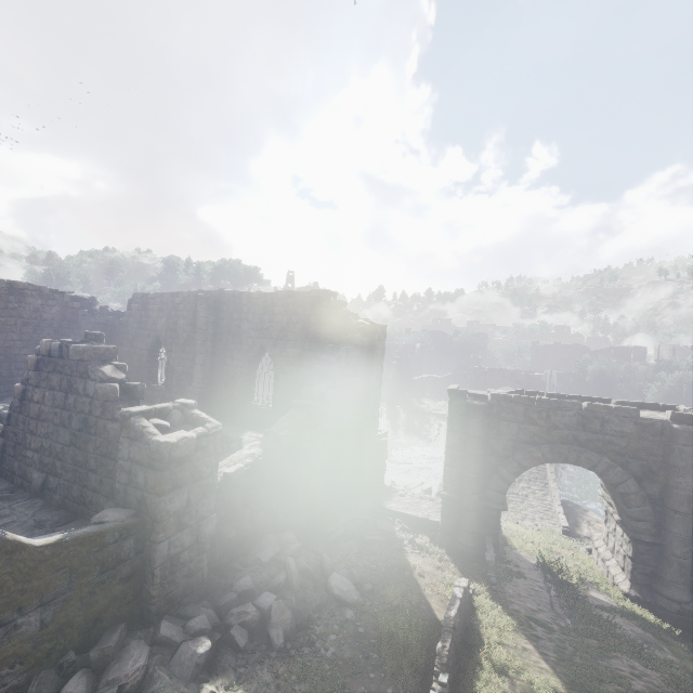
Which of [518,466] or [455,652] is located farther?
[518,466]

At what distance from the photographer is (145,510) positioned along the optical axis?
251 inches

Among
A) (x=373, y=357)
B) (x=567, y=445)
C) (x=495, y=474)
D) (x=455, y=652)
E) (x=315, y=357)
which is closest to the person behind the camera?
(x=455, y=652)

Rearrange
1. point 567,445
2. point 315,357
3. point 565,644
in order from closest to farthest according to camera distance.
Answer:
point 565,644
point 567,445
point 315,357

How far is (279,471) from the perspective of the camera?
32.9 feet

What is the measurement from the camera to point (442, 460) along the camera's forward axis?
3200 centimetres

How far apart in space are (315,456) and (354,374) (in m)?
3.73

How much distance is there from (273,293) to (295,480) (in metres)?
9.98

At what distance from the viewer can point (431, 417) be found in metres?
41.7

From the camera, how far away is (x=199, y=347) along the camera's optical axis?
19250 millimetres

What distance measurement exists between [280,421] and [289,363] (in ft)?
21.0

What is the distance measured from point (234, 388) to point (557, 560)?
15.7 m

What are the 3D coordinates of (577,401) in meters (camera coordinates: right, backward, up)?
(7.45, -11.17, -1.76)

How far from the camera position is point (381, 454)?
17281mm

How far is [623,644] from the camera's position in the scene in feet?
25.7

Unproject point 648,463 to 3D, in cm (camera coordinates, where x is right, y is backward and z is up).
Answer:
(903, -1038, -352)

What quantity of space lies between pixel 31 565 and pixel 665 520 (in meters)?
14.8

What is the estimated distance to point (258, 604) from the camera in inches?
283

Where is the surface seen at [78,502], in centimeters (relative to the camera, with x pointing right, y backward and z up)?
(-618, -798, -361)

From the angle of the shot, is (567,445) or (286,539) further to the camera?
(567,445)

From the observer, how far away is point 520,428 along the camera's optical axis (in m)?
11.6

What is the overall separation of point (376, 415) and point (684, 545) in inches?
412

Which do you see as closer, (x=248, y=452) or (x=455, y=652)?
(x=455, y=652)
